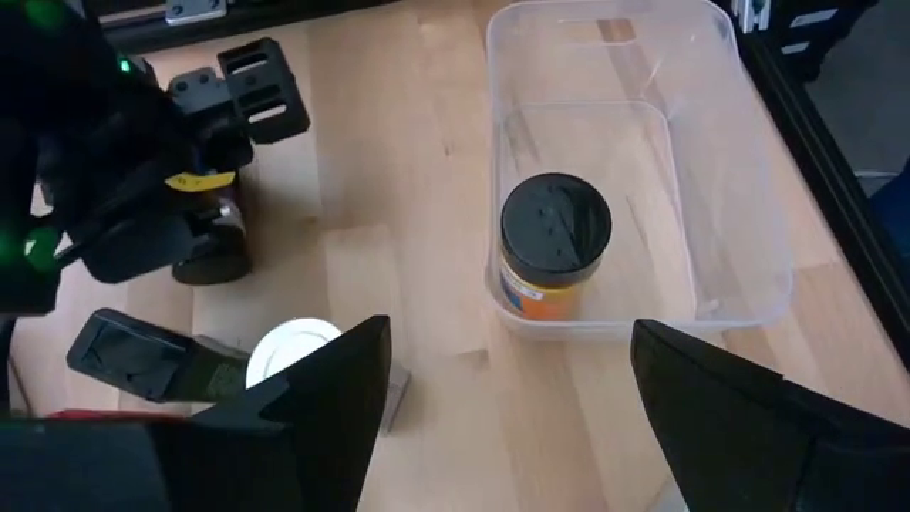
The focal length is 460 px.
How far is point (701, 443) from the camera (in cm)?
7.8
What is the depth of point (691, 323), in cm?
27.0
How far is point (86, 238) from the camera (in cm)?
19.0
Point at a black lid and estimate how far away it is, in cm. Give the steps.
Location: (558, 222)
Edges: (556, 174), (556, 286)
Size in the image = 286 - 174 = 112 px
Physical size: about 4.7 cm
Distance = focal length * physical size / size in the image = 460 * 4.7 / 112 = 19.3 cm
